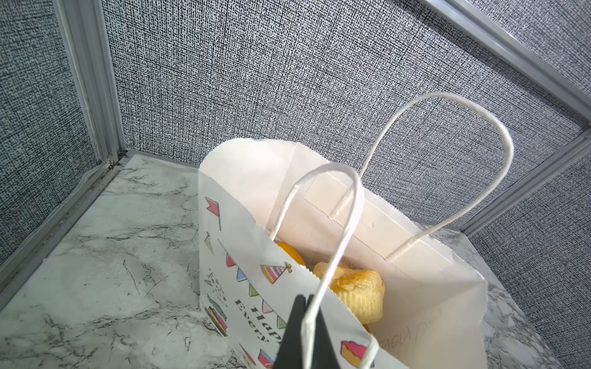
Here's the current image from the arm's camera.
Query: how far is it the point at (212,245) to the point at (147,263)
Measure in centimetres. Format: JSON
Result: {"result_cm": 22.7}
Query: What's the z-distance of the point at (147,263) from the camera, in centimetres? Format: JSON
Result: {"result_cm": 31.9}
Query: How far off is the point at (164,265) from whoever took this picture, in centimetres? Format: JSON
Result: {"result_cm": 32.6}
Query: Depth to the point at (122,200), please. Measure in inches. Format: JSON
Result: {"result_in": 14.5}
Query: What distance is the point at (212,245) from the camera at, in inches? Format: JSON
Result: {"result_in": 6.8}
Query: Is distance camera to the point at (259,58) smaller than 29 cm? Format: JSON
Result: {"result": false}
